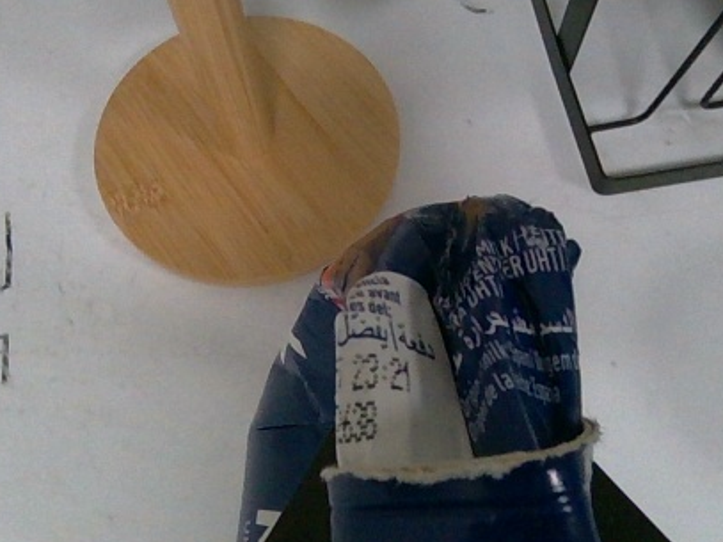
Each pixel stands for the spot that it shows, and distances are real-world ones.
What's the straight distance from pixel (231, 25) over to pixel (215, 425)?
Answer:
That's roughly 14.1 centimeters.
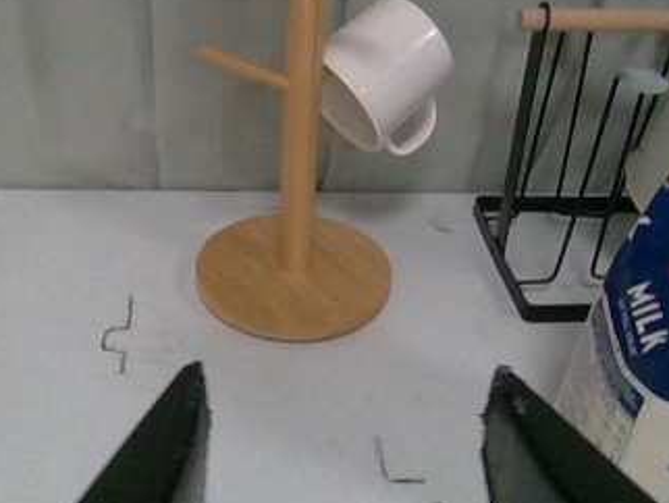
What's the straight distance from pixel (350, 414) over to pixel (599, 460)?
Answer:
That's roughly 37.3 centimeters.
